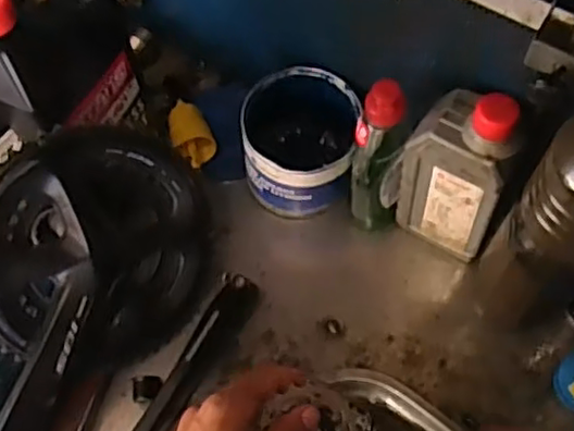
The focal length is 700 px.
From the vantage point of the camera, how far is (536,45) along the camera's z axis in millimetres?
408

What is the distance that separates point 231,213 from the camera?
65.6cm

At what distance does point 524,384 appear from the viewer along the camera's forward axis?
1.844ft

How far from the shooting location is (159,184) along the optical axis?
0.562 metres

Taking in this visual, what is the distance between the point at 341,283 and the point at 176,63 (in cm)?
29.0

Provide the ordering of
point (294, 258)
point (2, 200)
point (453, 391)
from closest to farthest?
point (2, 200), point (453, 391), point (294, 258)

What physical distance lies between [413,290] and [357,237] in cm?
7.7

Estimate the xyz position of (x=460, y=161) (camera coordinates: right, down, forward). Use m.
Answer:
(0.125, -0.039, 0.498)

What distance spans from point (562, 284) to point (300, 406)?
205mm

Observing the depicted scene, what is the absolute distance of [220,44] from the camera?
70.4cm

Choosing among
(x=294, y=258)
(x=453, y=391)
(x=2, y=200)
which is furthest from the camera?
(x=294, y=258)

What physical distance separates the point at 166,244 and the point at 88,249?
0.072 metres

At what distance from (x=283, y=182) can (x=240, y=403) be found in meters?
0.216

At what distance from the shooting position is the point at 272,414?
44.4 centimetres

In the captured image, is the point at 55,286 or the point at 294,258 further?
the point at 294,258

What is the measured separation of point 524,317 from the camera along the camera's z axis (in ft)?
1.763

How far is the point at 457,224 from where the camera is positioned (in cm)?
56.7

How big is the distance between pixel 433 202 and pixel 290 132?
0.164 meters

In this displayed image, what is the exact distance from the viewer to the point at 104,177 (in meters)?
0.539

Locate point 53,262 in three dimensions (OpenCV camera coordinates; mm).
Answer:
(-175, 36, 530)

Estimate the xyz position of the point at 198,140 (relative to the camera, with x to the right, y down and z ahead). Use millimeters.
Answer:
(-82, -69, 648)

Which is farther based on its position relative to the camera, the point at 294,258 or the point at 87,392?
the point at 294,258

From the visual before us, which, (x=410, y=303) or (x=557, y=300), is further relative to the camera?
(x=410, y=303)
